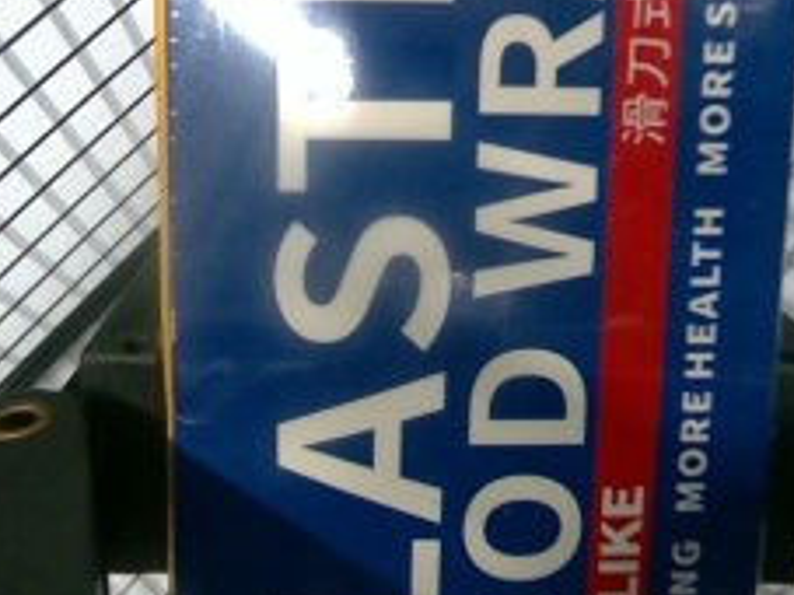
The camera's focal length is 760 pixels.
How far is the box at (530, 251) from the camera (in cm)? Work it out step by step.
Physical size ≈ 4.6 cm
Edge pixels: (162, 251), (781, 251)
Size in the image = 781 - 162 = 619 px
Distance from the camera = focal length · physical size / size in the image = 760 · 4.6 / 619 = 5.6 cm
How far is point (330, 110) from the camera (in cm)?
5.3
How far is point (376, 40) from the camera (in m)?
0.053
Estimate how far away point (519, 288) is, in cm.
5.5
